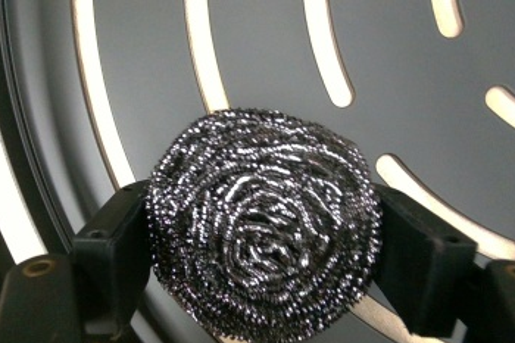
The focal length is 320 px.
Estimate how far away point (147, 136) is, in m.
0.115
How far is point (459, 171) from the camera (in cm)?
10.9
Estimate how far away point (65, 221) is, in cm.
11.7
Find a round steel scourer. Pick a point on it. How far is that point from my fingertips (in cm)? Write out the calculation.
Where the fingertips would meet: pixel (249, 195), depth: about 11.2 cm
Round steel scourer: pixel (265, 211), depth: about 6.3 cm
Ahead = object depth - fingertip depth = 6.3 - 11.2 = -4.9 cm
Right of the fingertips: about -0.1 cm
Down from the fingertips: about 0.0 cm
Distance = sqrt(ahead^2 + right^2 + down^2) = sqrt((-4.9)^2 + (-0.1)^2 + 0.0^2) = 4.9 cm
